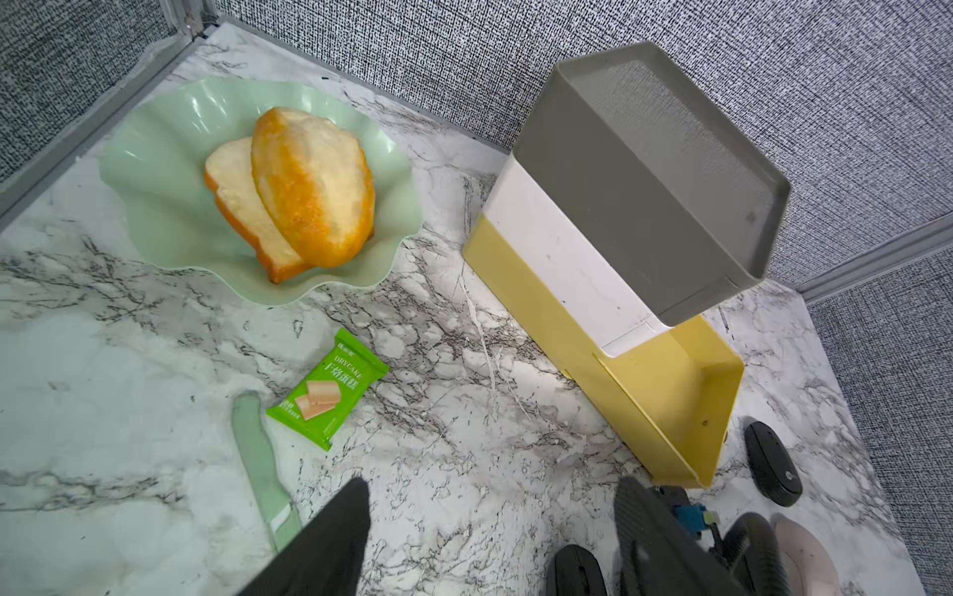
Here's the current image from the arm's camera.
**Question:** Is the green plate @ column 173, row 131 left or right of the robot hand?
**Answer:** Left.

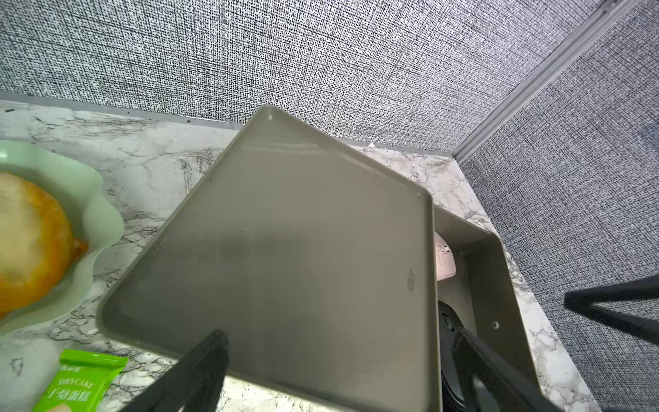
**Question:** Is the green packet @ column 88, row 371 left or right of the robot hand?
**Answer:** Left.

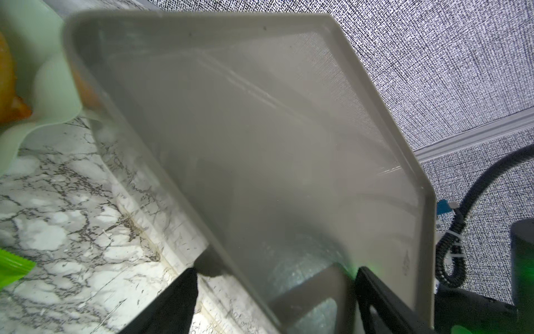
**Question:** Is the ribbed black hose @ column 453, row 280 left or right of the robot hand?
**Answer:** Right.

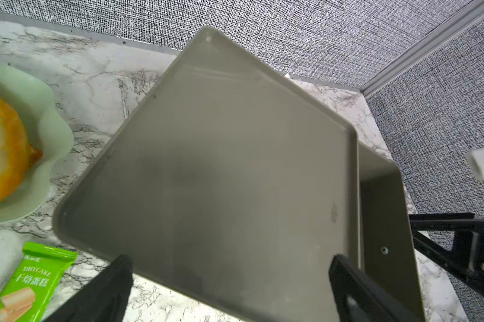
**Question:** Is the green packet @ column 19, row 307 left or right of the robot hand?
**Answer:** Left.

